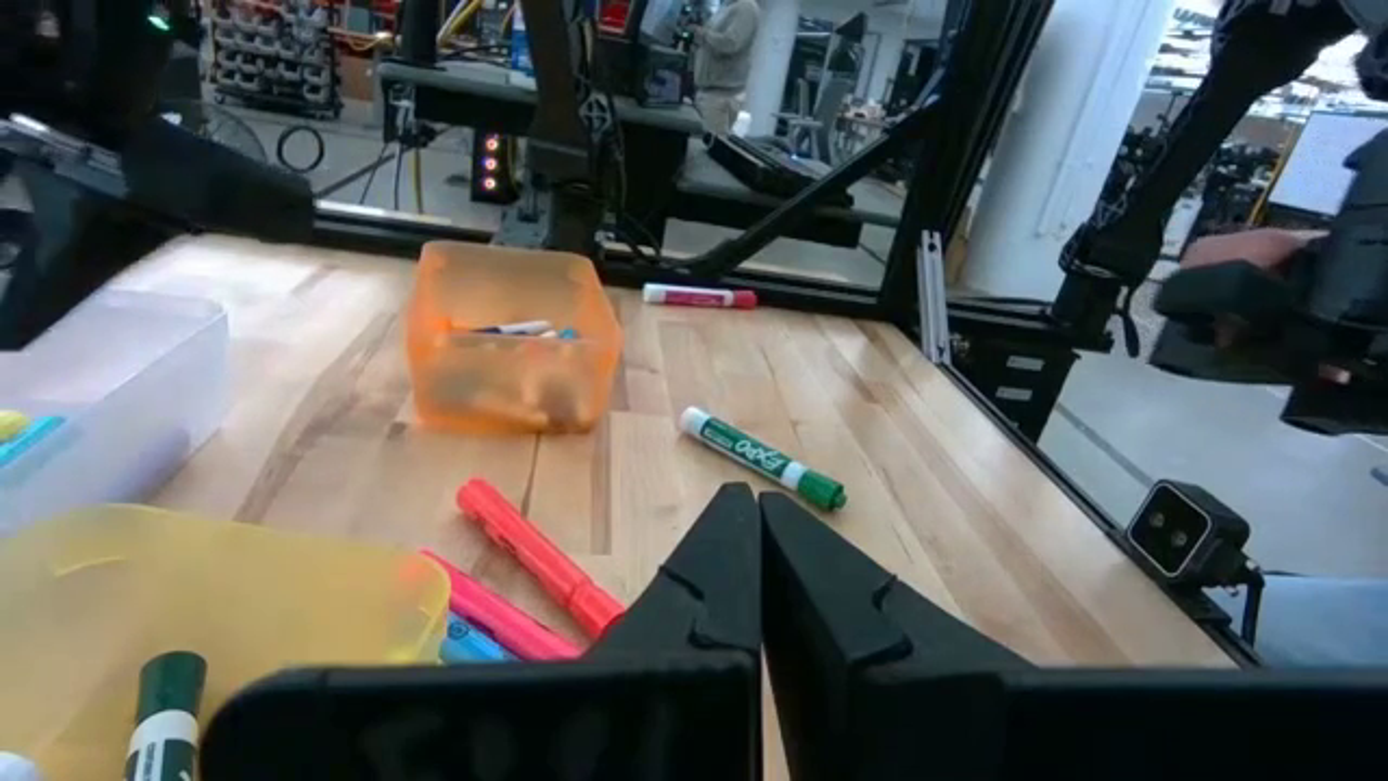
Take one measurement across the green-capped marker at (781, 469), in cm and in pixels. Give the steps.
Physical span ≈ 12.1 cm
Endpoints: (681, 416), (844, 503)
Span in the image = √((844 - 681)² + (503 - 416)²) = 185 px
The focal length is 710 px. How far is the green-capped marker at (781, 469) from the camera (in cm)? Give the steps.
Distance = focal length · physical span / span in the image = 710 · 12.1 / 185 = 46.4 cm
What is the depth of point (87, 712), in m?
0.227
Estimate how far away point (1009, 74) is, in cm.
72.2
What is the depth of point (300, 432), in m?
0.396
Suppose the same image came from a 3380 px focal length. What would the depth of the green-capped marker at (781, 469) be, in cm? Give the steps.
Distance = focal length · physical span / span in the image = 3380 · 12.1 / 185 = 221.1 cm
